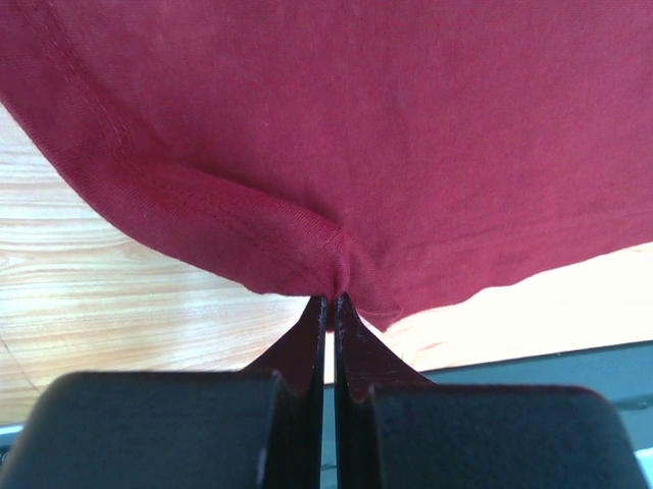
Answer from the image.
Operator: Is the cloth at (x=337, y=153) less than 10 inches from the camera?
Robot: Yes
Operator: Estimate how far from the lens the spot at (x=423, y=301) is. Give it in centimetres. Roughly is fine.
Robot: 18
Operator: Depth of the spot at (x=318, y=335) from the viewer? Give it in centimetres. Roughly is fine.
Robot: 10
